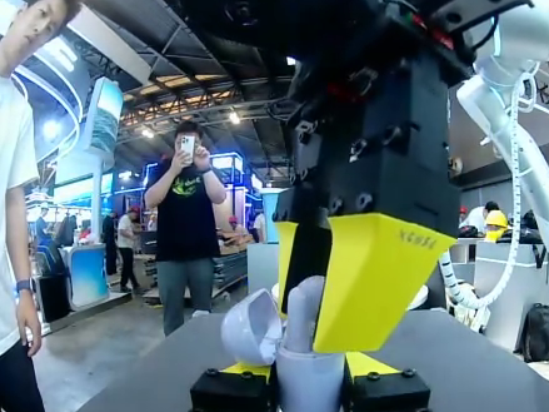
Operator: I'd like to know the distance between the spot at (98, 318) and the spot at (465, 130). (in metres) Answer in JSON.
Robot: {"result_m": 7.24}
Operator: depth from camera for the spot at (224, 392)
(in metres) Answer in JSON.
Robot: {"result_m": 0.06}
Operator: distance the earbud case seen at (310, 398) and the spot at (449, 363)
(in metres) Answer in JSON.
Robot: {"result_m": 0.40}
